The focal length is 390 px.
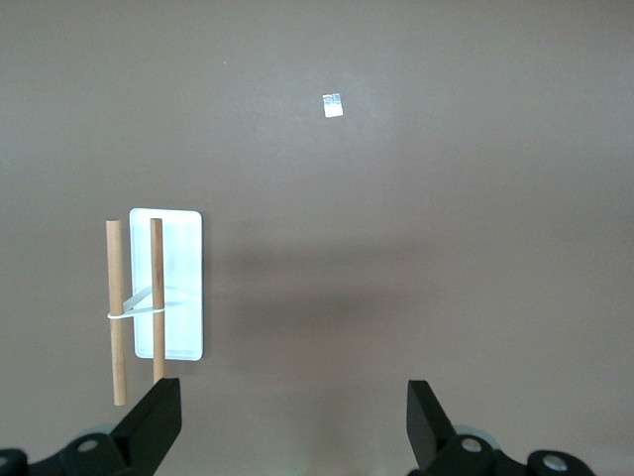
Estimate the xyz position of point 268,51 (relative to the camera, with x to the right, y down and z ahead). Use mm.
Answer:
(-71, -265, 530)

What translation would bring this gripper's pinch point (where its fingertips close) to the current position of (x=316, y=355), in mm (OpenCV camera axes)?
(4, 121, 459)

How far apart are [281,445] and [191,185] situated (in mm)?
460

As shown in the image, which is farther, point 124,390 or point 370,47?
point 370,47

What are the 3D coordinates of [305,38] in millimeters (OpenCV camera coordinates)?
(-20, -282, 527)

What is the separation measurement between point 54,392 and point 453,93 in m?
0.785

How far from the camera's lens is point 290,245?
1.920 ft

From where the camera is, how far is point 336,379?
63.3 centimetres

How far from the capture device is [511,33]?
52.9 centimetres

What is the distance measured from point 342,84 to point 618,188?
445 millimetres

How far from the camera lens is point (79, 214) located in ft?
1.872

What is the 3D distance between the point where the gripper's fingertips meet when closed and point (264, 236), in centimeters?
43.0

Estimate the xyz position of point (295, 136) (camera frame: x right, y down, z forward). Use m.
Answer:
(-0.035, -0.153, 0.553)

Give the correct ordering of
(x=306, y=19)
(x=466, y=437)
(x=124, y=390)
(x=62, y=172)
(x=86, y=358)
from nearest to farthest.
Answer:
(x=466, y=437), (x=124, y=390), (x=306, y=19), (x=62, y=172), (x=86, y=358)

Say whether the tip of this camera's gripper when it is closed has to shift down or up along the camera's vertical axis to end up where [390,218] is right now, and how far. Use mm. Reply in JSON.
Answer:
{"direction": "up", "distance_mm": 98}

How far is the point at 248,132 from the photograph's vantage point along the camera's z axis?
1.808ft

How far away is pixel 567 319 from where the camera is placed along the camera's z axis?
2.026 feet

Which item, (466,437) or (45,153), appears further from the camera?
(45,153)

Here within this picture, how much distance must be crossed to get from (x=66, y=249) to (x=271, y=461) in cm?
48.6

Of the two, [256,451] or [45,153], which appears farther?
[256,451]

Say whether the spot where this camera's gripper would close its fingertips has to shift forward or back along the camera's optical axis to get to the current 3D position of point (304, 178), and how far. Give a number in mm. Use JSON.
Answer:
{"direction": "forward", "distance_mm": 402}

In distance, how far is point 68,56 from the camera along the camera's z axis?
0.526m

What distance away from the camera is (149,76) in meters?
0.534

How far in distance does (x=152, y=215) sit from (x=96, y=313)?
0.618 ft

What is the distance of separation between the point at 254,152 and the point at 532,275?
0.469m

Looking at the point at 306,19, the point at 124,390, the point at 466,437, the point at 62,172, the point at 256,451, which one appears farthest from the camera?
the point at 256,451

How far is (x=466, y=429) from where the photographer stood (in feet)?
2.147
